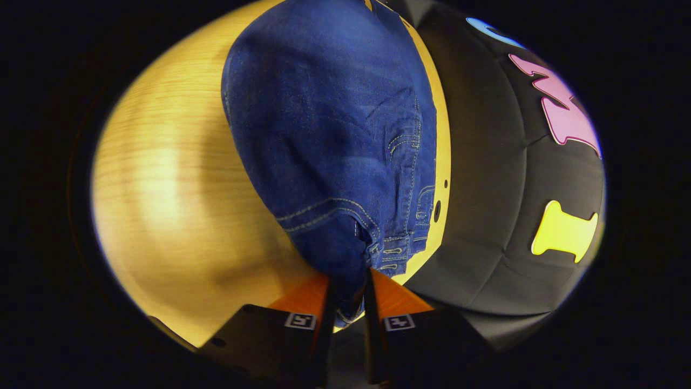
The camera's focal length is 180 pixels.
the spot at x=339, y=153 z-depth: 10.6 cm.
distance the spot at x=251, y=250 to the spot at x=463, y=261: 52.9 cm.
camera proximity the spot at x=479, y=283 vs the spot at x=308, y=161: The spot at x=308, y=161.
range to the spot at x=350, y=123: 11.0 cm.
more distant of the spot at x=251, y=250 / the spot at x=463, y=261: The spot at x=463, y=261.
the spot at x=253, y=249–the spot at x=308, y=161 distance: 6.8 cm.
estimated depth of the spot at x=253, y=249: 8.9 cm.
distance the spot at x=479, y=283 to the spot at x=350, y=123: 55.2 cm.
